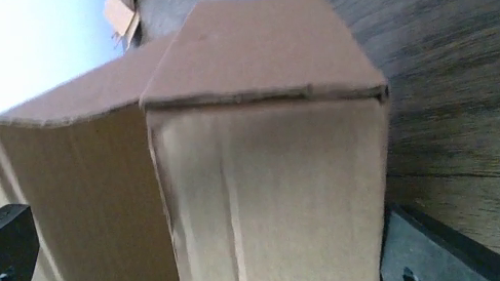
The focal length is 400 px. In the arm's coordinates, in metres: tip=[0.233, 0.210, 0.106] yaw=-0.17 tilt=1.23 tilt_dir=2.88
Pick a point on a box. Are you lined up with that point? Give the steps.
Box: pixel (201, 176)
Where the gripper would land if it went straight down: (497, 159)
Offset right in the picture: about 0.007 m (measured in the arm's xy plane; from this camera angle, the point appears left of the landing spot)
Offset up in the picture: about 0.020 m (measured in the arm's xy plane; from this camera angle, the point appears below the landing spot)
Picture right, in the arm's axes = (cos(yaw), sin(yaw)) = (cos(-0.17), sin(-0.17)) = (0.986, -0.169)
Picture up, in the arm's axes = (-sin(yaw), cos(yaw)) = (0.169, 0.986)
Move = offset right * picture right + offset up * picture up = 0.007 * (0.986, -0.169) + 0.020 * (0.169, 0.986) = (0.010, 0.019) m
Goal = tip + move = (0.233, 0.210) + (0.010, 0.019) = (0.243, 0.229) m
Distance to move = sqrt(0.010^2 + 0.019^2) = 0.021 m
Lined up (within 0.02 m)? 0.021 >= 0.02, so no
